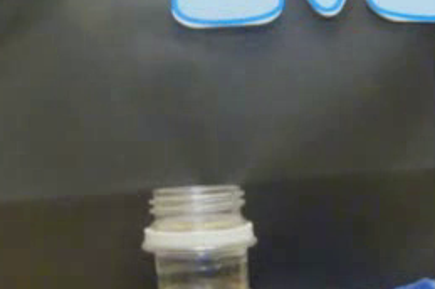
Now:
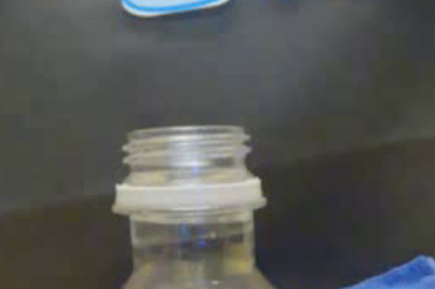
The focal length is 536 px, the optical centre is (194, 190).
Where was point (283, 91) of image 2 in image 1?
[315, 111]
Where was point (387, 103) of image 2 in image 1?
[409, 130]
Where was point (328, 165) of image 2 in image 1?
[350, 184]
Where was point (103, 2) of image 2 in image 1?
[154, 9]
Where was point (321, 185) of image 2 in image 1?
[341, 204]
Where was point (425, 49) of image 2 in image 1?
out of view
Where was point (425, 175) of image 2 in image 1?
out of view
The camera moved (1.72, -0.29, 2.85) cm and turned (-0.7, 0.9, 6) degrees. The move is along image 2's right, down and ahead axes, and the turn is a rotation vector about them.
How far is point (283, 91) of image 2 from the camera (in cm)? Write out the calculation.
In image 1: (315, 111)
Lens distortion: too large to triangulate
Depth ≈ 47.5 cm
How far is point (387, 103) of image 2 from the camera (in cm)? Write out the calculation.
In image 1: (409, 130)
Lens distortion: too large to triangulate
Depth ≈ 47.9 cm
